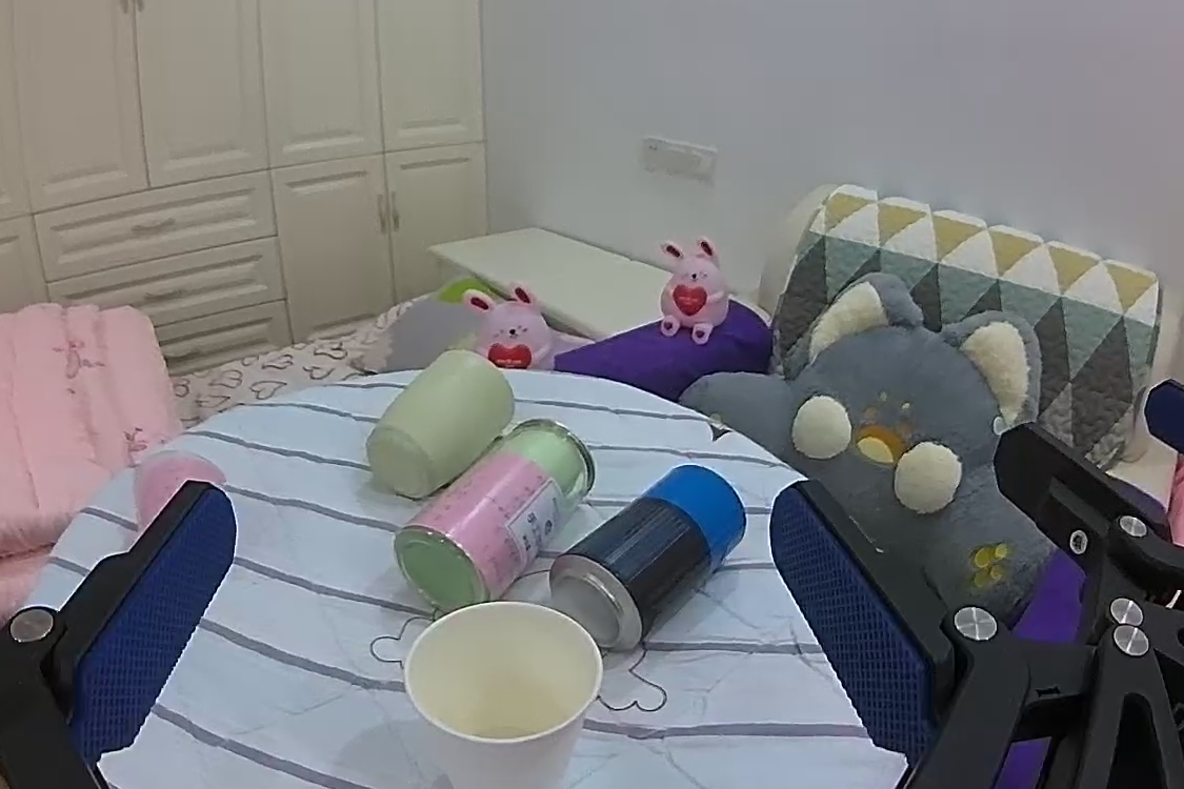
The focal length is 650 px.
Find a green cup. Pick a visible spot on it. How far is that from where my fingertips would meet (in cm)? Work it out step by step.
Where the fingertips would meet: at (496, 467), depth ≈ 13.1 cm
Green cup: at (440, 439), depth ≈ 44.6 cm
Ahead = object depth − fingertip depth = 44.6 − 13.1 = 31.5 cm
Right of the fingertips ≈ -4.0 cm
Down from the fingertips ≈ 6.3 cm
Distance = √(ahead² + right² + down²) = √(31.5² + (-4.0)² + 6.3²) = 32.4 cm
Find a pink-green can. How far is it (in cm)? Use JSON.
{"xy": [503, 523], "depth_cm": 34.6}
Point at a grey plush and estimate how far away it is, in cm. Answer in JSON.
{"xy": [903, 439], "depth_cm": 72.8}
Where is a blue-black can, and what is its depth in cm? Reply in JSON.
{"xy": [650, 554], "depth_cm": 30.9}
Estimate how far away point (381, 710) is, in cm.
27.7
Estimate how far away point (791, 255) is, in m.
1.080
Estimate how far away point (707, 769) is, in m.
0.230
